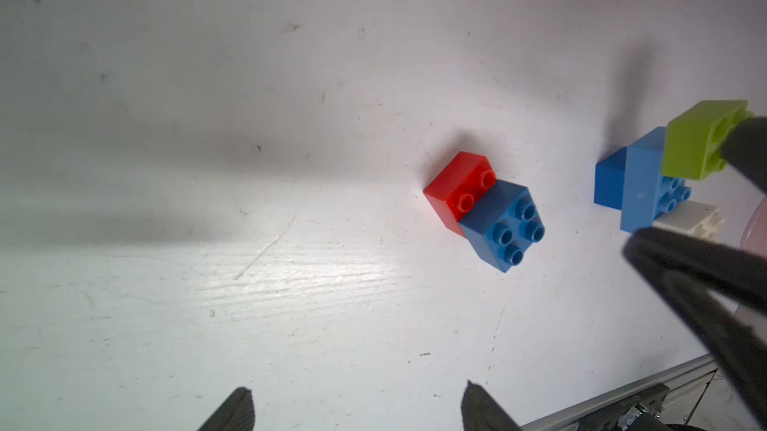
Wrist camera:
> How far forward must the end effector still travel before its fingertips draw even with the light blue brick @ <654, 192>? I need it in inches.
4.6 in from the fingertips.
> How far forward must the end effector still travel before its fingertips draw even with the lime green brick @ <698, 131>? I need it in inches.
4.1 in from the fingertips.
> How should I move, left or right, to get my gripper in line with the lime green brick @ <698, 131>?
Pretty sure it's right.
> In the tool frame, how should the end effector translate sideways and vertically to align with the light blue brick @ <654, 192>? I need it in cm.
The alignment correction needed for the light blue brick @ <654, 192> in gripper coordinates is 18.5 cm to the right and 2.4 cm up.
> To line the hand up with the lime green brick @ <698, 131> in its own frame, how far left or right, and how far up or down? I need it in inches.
It's 7.1 in to the right and 2.4 in up.
